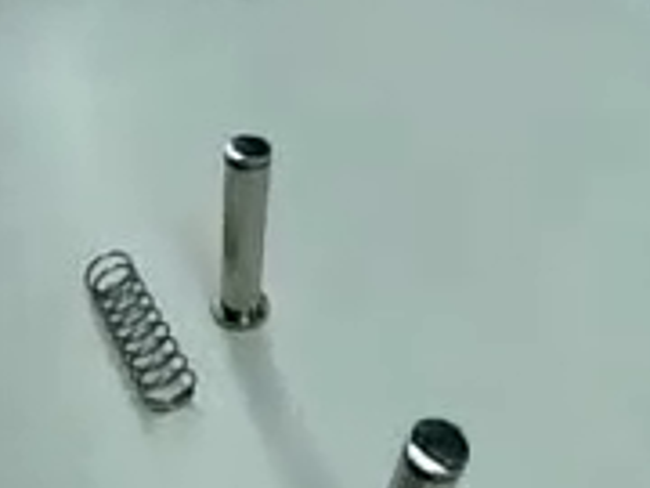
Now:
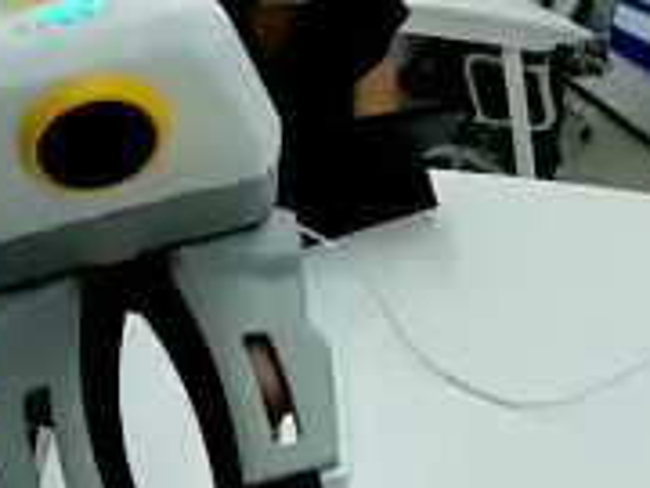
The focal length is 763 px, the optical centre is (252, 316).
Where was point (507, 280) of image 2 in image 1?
out of view
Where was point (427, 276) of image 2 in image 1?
out of view
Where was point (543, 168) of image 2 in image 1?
out of view
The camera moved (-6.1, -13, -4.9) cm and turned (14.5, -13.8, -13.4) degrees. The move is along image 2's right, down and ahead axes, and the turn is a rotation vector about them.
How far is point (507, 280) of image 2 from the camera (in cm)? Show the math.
Match in image 1: out of view, so can't triangulate
Estimated depth ≈ 62.9 cm
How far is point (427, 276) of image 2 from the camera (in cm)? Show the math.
Match in image 1: out of view, so can't triangulate
Estimated depth ≈ 62.4 cm
